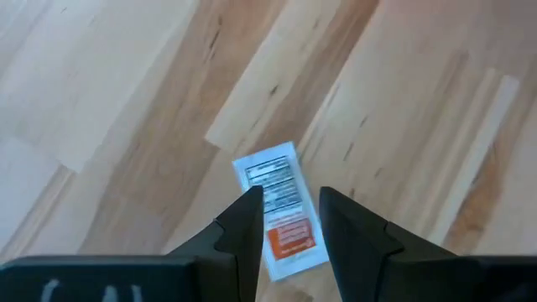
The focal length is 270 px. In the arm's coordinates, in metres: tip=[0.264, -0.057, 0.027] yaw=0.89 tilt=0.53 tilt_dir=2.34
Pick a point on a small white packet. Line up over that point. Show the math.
Small white packet: pixel (267, 169)
Where the gripper would land: (287, 200)
Offset right in the picture ≈ -0.011 m
Offset up in the picture ≈ 0.015 m
Picture right, in the arm's axes = (cos(yaw), sin(yaw)) = (cos(0.89), sin(0.89)) = (0.629, 0.777)
Picture up, in the arm's axes = (-sin(yaw), cos(yaw)) = (-0.777, 0.629)
Move = offset right × picture right + offset up × picture up = -0.011 × (0.629, 0.777) + 0.015 × (-0.777, 0.629) = (-0.019, 0.001) m
Goal = tip + move = (0.264, -0.057) + (-0.019, 0.001) = (0.245, -0.056) m
Distance to move = √((-0.019)² + 0.001²) = 0.019 m
Lined up before the move (within 0.02 m)? 0.019 < 0.02, so yes
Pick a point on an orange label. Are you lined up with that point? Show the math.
Orange label: pixel (291, 239)
Where the gripper would land: (287, 200)
Offset right in the picture ≈ 0.002 m
Offset up in the picture ≈ -0.019 m
Picture right, in the arm's axes = (cos(yaw), sin(yaw)) = (cos(0.89), sin(0.89)) = (0.629, 0.777)
Picture up, in the arm's axes = (-sin(yaw), cos(yaw)) = (-0.777, 0.629)
Move = offset right × picture right + offset up × picture up = 0.002 × (0.629, 0.777) + (-0.019) × (-0.777, 0.629) = (0.016, -0.010) m
Goal = tip + move = (0.264, -0.057) + (0.016, -0.010) = (0.280, -0.067) m
Distance to move = √(0.016² + (-0.010)²) = 0.019 m
Lined up (within 0.02 m)? 0.019 < 0.02, so yes
